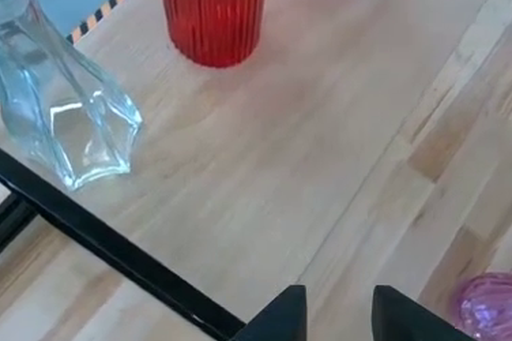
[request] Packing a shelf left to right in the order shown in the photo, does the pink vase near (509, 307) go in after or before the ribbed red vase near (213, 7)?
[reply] After.
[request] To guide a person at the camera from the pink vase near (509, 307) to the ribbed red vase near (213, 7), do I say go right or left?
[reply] Left.
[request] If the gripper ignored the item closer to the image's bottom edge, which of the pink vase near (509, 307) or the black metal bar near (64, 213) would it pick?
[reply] The black metal bar.
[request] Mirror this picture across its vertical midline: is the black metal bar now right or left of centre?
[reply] Right.
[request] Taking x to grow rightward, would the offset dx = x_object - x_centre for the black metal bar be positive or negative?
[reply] Negative.
